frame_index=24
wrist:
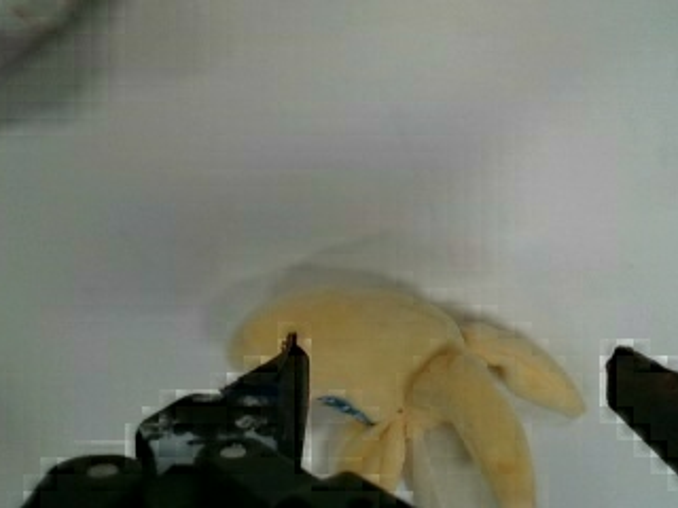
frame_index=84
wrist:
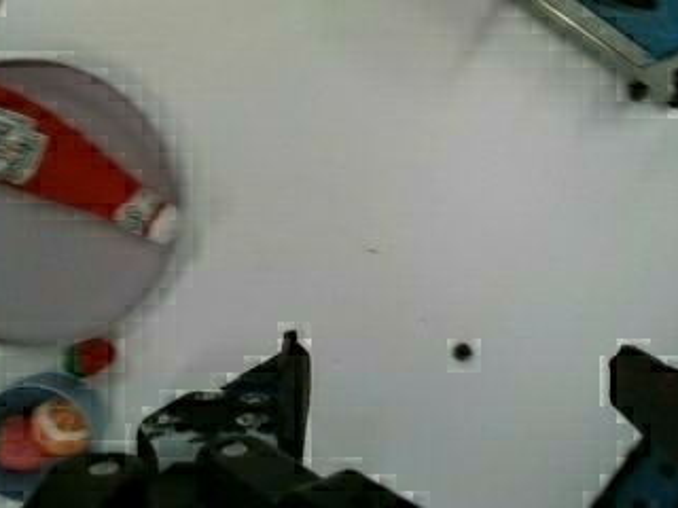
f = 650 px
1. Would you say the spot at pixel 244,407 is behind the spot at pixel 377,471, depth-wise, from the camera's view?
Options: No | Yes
No
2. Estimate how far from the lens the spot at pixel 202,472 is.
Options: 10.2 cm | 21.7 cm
10.2 cm
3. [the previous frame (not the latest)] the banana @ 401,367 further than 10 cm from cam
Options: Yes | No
Yes
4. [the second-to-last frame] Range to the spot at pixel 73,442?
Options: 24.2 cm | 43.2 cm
24.2 cm
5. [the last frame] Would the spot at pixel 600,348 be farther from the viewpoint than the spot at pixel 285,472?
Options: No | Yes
Yes
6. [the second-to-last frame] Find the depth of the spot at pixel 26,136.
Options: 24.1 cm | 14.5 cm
24.1 cm
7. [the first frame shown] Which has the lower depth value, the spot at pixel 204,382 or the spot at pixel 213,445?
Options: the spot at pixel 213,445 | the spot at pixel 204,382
the spot at pixel 213,445
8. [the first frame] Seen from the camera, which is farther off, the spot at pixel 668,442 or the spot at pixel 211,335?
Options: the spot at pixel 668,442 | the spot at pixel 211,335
the spot at pixel 211,335
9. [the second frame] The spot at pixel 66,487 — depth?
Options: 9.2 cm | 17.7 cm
9.2 cm
